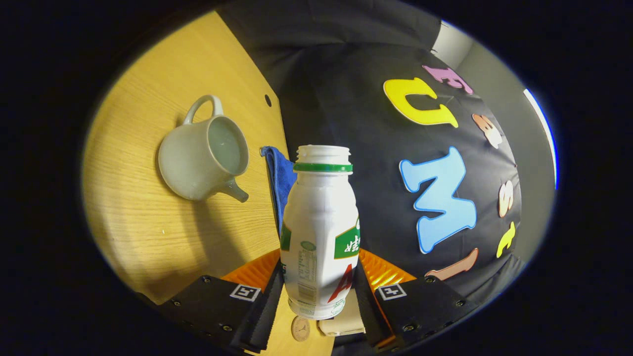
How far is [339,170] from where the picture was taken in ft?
0.28

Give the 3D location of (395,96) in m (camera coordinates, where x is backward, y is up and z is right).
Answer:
(-0.482, 0.384, 0.308)

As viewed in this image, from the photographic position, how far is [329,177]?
0.283 feet

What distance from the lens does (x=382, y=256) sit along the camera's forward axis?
419mm

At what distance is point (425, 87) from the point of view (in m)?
0.47

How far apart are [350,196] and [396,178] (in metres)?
0.41

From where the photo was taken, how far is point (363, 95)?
50.6 centimetres

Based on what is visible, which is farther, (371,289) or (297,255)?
(297,255)

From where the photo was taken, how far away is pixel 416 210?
0.41m

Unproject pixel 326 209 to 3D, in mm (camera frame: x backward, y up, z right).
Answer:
(-84, -17, 5)

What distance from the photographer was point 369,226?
17.34 inches

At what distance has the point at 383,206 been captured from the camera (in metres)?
0.44

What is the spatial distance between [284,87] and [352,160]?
1.470 feet

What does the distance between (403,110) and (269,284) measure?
644mm

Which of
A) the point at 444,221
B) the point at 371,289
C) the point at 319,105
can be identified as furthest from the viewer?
the point at 319,105

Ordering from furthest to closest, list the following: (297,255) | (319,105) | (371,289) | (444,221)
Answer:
(319,105)
(444,221)
(297,255)
(371,289)

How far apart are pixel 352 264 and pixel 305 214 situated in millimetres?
53

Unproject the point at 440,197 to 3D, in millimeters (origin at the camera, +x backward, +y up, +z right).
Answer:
(-398, -57, 401)

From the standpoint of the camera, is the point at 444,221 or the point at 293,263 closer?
the point at 293,263

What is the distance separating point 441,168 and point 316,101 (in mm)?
531

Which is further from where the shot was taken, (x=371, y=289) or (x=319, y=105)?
(x=319, y=105)

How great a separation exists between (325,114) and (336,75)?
241 millimetres

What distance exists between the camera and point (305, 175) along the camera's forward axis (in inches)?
3.48
